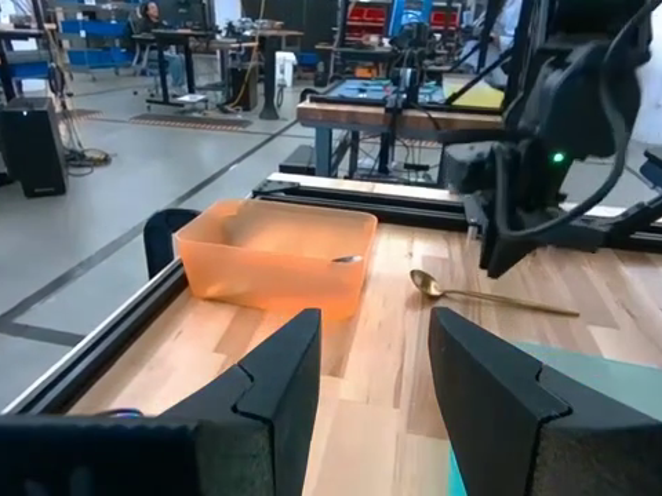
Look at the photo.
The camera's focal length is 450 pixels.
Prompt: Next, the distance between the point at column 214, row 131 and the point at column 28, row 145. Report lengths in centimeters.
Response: It comes to 211.1 cm.

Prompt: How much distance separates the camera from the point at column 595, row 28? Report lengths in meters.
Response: Looks like 0.342 m.

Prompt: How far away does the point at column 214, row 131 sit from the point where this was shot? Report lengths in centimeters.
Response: The camera is 490.5 cm from the point at column 214, row 131.

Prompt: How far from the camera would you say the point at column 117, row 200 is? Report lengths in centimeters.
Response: Around 305.5 cm.

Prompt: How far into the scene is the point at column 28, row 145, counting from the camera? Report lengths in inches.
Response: About 119.1 in from the camera.

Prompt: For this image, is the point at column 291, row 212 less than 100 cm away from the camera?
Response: Yes.

